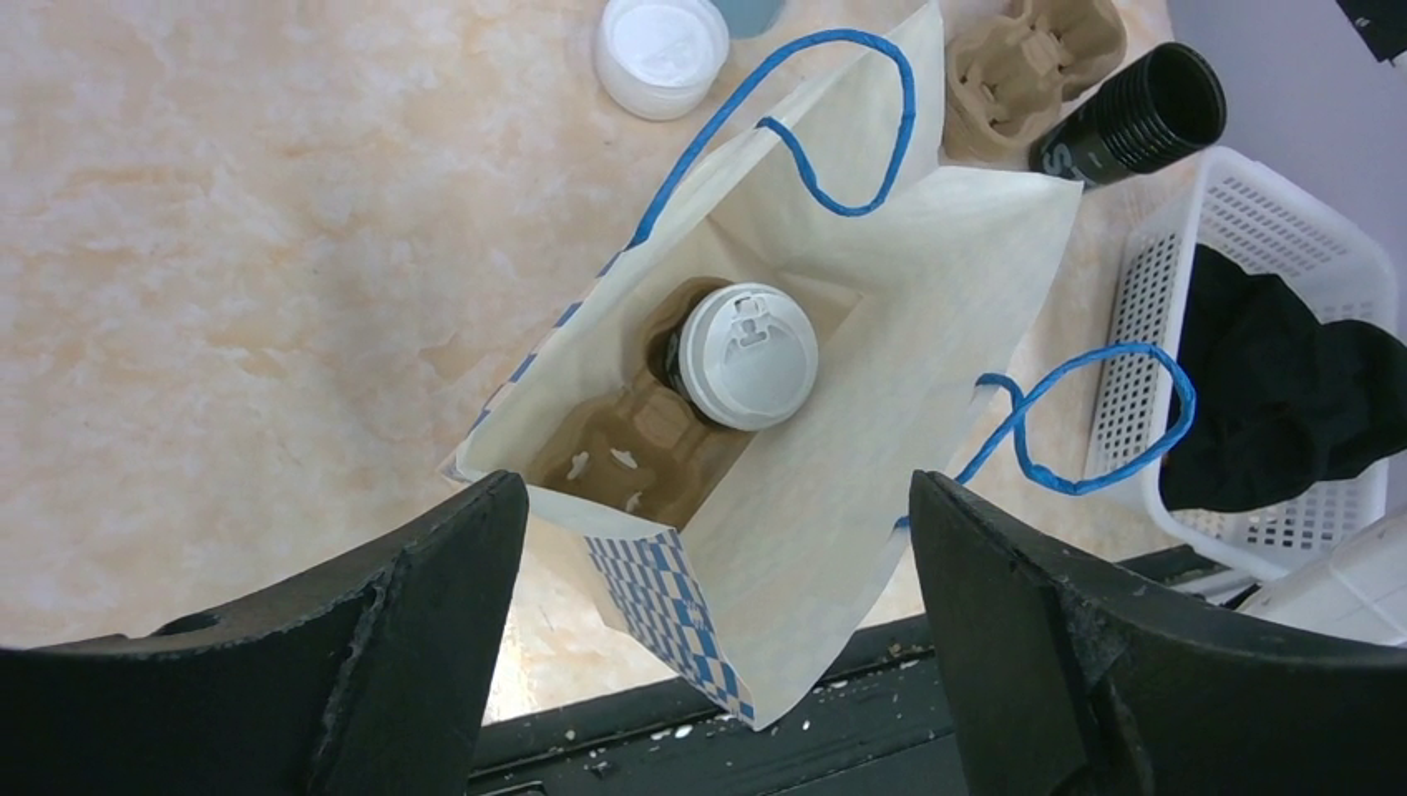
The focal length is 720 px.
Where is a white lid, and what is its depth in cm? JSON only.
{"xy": [749, 349], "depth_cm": 43.3}
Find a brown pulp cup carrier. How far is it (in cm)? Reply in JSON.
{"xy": [1027, 58], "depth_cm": 60.6}
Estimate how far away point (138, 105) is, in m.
0.446
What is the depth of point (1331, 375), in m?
0.570
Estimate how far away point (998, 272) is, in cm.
33.2
